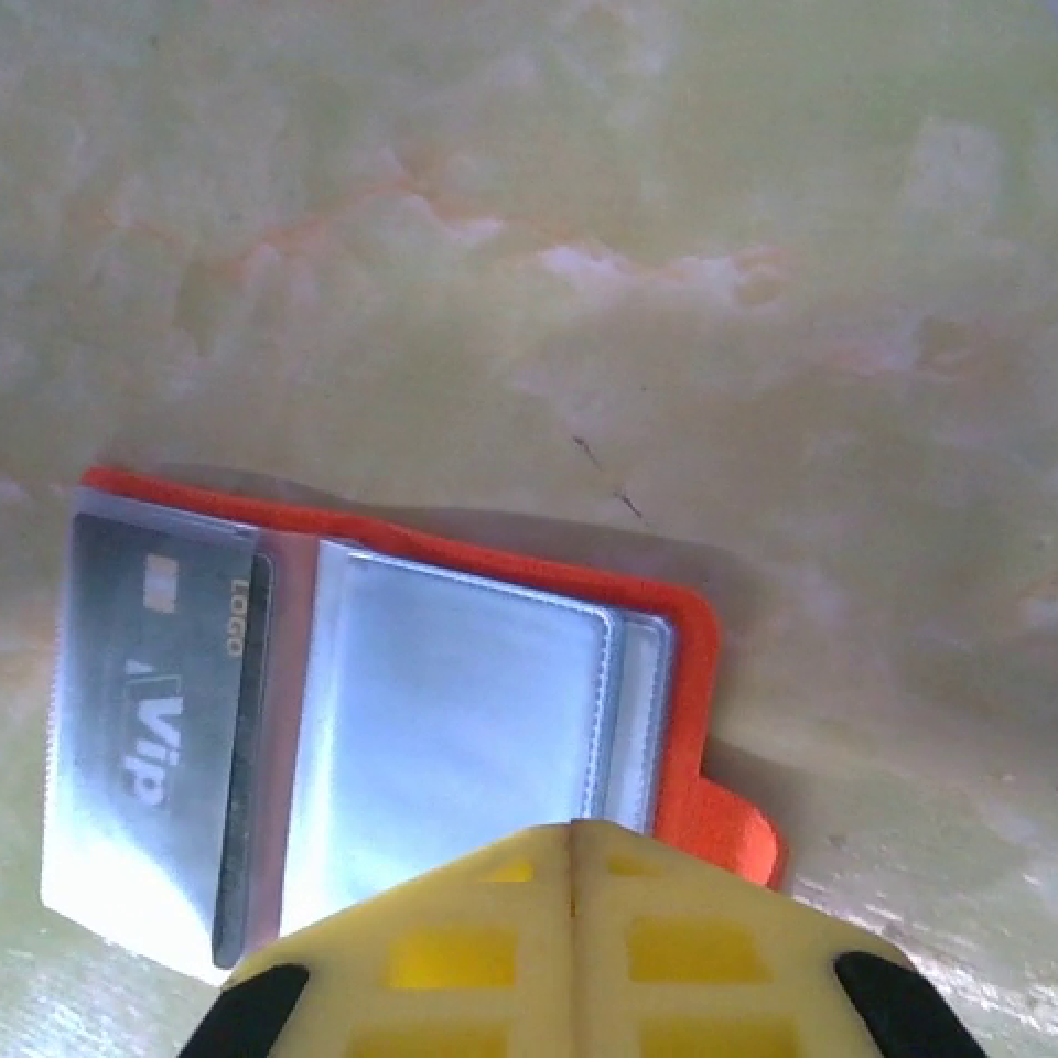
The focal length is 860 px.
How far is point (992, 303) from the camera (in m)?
0.12
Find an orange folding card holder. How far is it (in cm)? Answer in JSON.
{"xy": [708, 821], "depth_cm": 14.2}
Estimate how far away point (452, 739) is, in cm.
14.6
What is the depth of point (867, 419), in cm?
13.2
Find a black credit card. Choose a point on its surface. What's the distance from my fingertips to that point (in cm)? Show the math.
Where the fingertips would meet: pixel (571, 866), depth ≈ 9.3 cm
Black credit card: pixel (159, 693), depth ≈ 17.3 cm
Forward = object depth − fingertip depth = 17.3 − 9.3 = 8.0 cm
Right of the fingertips ≈ -8.2 cm
Down from the fingertips ≈ -0.3 cm
Distance = √(forward² + right² + down²) = √(8.0² + (-8.2)² + (-0.3)²) = 11.5 cm
